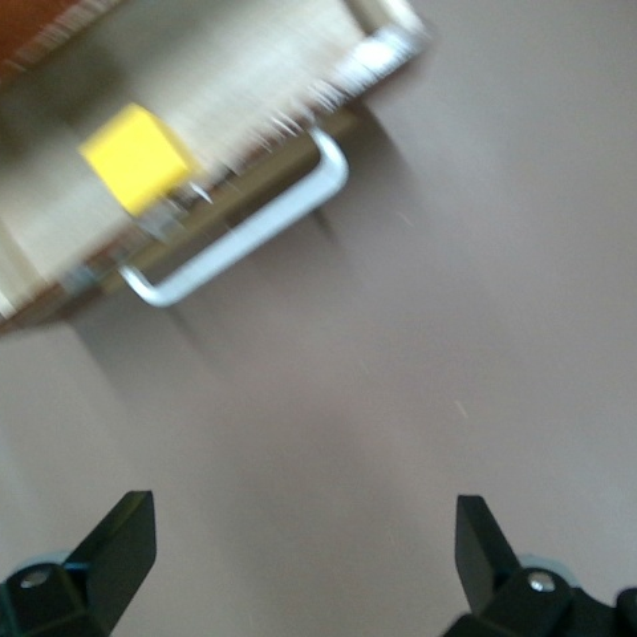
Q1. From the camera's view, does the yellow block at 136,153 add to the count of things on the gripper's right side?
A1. no

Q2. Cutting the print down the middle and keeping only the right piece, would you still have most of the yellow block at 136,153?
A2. no

